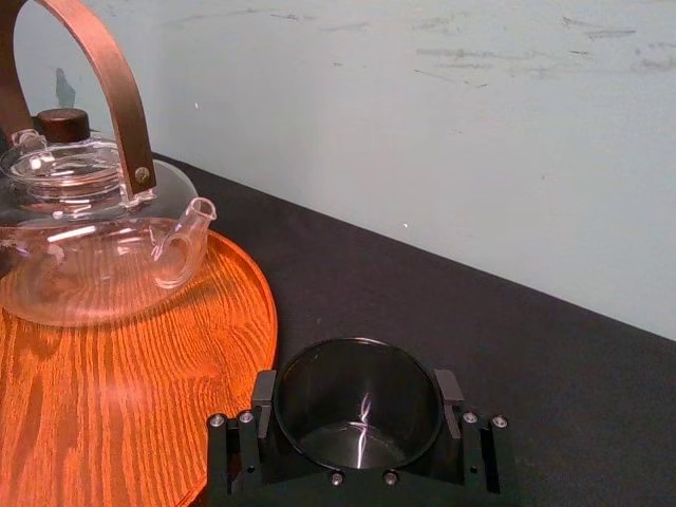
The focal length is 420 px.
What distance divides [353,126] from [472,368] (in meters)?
0.239

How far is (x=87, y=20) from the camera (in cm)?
21.5

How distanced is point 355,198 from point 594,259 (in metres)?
0.213

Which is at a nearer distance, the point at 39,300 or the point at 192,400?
the point at 192,400

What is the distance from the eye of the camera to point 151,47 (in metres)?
0.514

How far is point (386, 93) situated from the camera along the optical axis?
35.1 centimetres

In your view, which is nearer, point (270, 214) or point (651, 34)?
point (651, 34)

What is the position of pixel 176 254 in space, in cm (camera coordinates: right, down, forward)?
(-10.3, -0.4, 26.1)

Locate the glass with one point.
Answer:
[357,417]

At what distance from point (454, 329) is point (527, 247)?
0.099 meters

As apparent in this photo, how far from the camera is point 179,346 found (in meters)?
0.261

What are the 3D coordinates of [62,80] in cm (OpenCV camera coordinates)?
(-46.4, -30.0, 68.9)

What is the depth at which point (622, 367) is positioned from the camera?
0.871 feet

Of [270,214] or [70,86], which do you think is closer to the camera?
[270,214]

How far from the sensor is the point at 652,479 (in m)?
0.201

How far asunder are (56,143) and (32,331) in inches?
4.78

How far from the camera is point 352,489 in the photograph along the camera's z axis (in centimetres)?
11.8

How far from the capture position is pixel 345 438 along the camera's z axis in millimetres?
188
